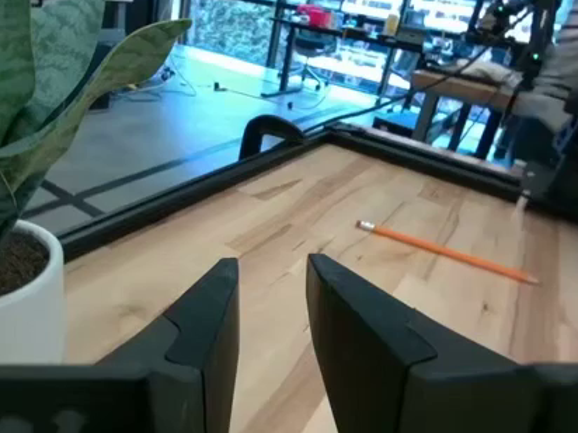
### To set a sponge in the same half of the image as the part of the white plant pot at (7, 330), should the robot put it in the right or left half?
Left

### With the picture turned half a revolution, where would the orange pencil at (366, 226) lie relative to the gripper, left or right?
Left

